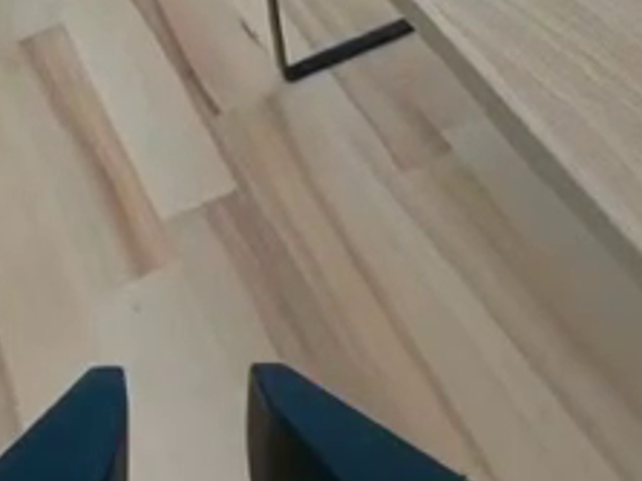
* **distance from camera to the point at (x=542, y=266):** 42.1 cm
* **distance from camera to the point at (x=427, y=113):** 47.9 cm
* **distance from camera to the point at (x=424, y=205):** 44.6 cm
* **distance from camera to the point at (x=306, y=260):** 43.2 cm
